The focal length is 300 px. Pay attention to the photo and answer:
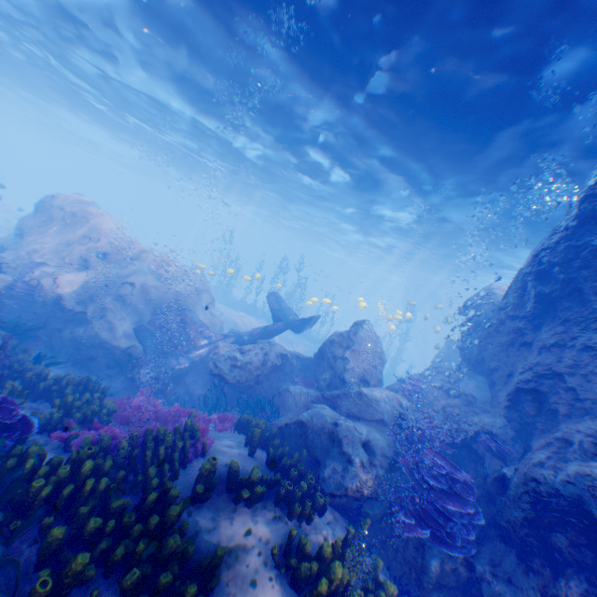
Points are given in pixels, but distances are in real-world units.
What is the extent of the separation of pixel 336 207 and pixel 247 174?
849 centimetres

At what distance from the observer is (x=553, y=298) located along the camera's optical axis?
8.14 metres

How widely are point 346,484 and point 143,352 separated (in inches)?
390

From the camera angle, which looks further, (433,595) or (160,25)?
(160,25)

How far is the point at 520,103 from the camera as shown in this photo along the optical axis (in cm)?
852

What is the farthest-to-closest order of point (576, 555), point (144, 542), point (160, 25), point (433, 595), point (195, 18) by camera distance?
1. point (160, 25)
2. point (195, 18)
3. point (433, 595)
4. point (576, 555)
5. point (144, 542)

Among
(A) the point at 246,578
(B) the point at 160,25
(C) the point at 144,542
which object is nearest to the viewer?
(C) the point at 144,542

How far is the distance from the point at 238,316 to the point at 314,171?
13241mm

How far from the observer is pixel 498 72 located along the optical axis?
309 inches

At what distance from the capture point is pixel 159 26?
1125cm

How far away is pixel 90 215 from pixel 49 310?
22.8 ft

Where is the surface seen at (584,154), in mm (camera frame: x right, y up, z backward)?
(9084, 4579, -9484)

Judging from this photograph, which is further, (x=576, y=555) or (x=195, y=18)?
(x=195, y=18)

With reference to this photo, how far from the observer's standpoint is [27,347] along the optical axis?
353 inches

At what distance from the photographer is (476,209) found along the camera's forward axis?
16.2 meters

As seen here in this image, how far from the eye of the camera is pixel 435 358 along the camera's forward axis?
1794 centimetres

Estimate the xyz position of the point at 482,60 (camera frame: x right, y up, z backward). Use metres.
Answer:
(4.74, 6.13, -7.68)

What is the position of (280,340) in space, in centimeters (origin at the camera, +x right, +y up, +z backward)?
(-165, -384, -2703)

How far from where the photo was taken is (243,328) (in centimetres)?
2484

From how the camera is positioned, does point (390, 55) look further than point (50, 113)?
No

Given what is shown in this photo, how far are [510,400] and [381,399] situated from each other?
11.3 feet

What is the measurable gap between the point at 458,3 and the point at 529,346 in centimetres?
871

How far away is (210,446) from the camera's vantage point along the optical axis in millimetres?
6641
